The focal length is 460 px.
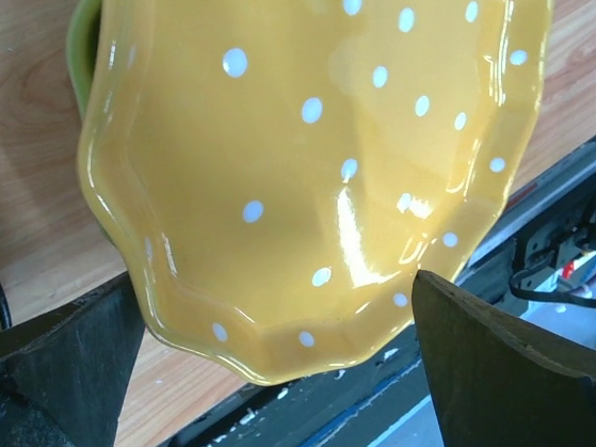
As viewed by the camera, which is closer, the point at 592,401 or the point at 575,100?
the point at 592,401

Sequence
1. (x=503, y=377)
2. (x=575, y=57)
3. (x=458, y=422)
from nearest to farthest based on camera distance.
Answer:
(x=503, y=377), (x=458, y=422), (x=575, y=57)

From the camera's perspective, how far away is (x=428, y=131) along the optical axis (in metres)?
0.191

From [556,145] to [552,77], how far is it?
0.057 meters

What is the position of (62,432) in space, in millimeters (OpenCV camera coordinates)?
(-46, 41, 88)

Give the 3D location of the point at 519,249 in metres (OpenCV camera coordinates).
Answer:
(0.164, 0.019, 0.346)

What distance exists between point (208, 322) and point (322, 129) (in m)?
0.074

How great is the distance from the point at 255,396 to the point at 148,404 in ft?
0.211

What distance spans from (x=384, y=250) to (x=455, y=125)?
0.205ft

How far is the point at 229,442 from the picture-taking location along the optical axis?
252 millimetres

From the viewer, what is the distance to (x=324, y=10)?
0.457 feet

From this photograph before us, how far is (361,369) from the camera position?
11.67 inches

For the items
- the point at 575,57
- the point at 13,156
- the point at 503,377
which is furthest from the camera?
the point at 575,57

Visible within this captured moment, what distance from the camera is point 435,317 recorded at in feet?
0.418

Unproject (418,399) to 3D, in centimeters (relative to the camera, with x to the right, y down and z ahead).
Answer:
(9.3, 13.6, 35.7)

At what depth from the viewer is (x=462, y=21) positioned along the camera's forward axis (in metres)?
0.180

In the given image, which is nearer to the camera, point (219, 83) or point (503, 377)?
point (503, 377)

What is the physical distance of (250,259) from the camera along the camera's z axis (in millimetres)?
157

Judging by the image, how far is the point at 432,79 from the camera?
18.1cm

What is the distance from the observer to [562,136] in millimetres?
314

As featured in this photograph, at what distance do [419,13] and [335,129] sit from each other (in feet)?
0.172

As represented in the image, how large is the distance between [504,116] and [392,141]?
0.070m

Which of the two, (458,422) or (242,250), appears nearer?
(458,422)
